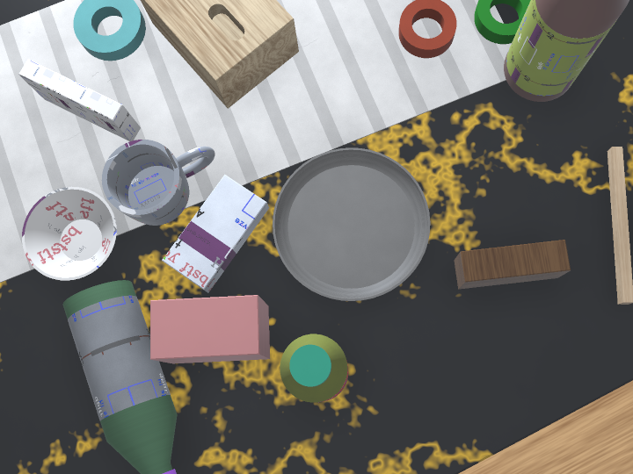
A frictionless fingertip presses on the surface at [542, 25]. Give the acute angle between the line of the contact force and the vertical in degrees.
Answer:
90
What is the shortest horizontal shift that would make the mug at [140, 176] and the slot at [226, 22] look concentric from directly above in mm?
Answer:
163
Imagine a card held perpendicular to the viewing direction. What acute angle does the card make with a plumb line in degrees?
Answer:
78
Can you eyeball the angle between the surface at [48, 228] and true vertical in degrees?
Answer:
37
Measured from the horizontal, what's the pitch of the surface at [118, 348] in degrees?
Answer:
18
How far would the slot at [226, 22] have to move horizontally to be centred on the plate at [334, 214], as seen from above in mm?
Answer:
212
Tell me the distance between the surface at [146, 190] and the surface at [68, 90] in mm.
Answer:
116
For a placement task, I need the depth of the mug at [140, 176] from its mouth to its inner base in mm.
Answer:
55
